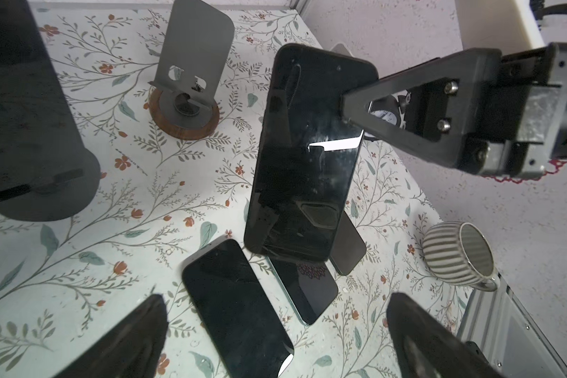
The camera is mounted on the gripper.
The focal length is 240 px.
Would a person facing the camera need to reach to their left to get the ribbed cup?
Yes
Measuring sideways from the ribbed cup, which edge of the frame, left or right, could a ruler reach in the shortest distance?
Right
Poking the grey phone stand @ (194, 58) so it moves away from the image's vertical centre line: left or right side?
Right
